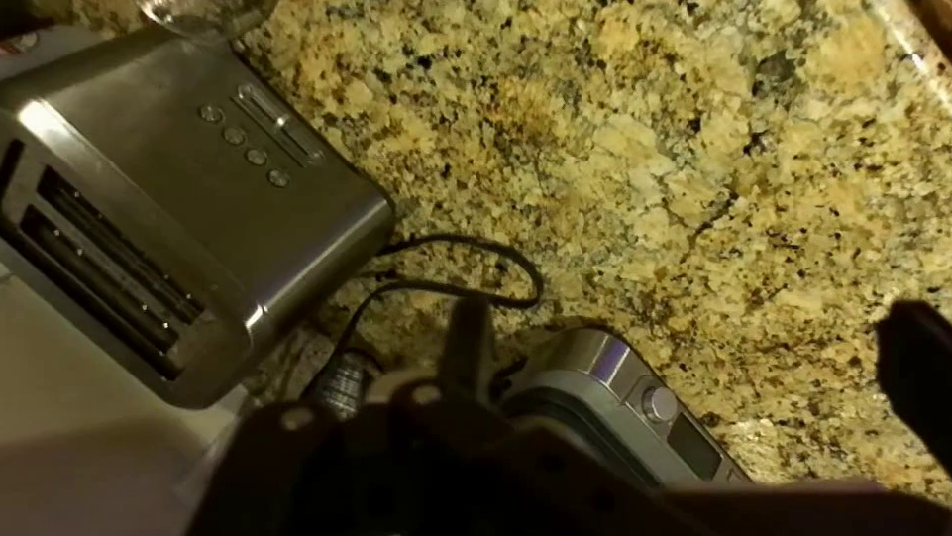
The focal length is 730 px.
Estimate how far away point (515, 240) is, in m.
0.65
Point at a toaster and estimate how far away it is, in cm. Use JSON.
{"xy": [160, 196], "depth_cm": 50.7}
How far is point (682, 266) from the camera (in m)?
0.61
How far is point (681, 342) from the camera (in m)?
0.66
